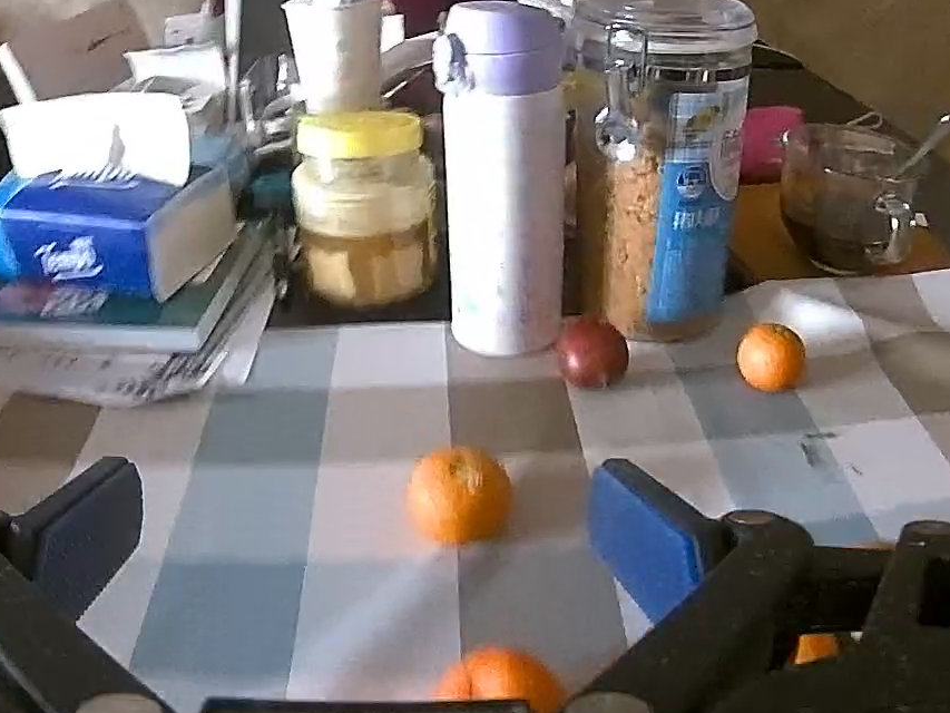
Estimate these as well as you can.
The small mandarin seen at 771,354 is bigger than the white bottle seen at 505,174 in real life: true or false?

false

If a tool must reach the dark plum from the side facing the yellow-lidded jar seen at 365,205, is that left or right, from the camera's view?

left

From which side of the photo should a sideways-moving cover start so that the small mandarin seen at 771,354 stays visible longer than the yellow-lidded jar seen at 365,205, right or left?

left

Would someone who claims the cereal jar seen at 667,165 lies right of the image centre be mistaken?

no

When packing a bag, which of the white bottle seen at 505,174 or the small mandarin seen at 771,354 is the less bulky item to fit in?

the small mandarin

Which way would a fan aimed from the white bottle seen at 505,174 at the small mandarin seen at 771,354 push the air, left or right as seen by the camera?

right

